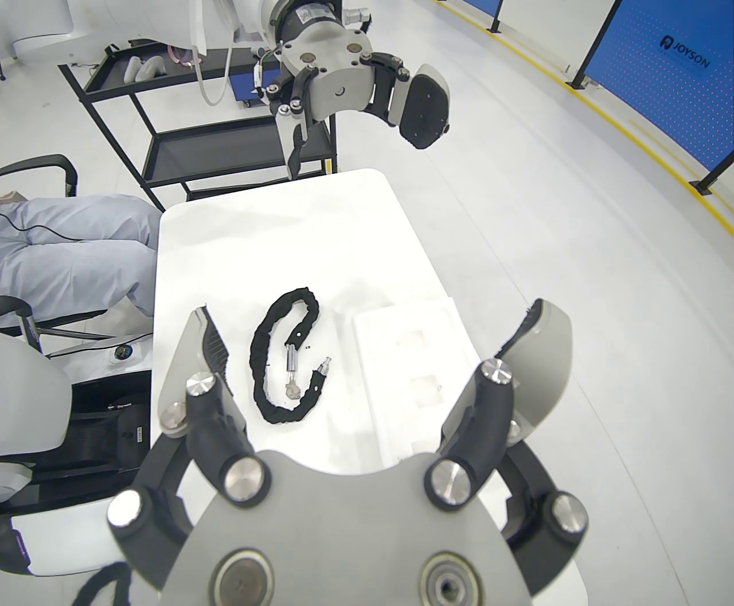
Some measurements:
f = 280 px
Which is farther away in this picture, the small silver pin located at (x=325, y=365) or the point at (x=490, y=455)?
The small silver pin located at (x=325, y=365).
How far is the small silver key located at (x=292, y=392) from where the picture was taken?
Approx. 48.6 centimeters.
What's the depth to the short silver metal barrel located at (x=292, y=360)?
Approx. 50.9 centimeters.
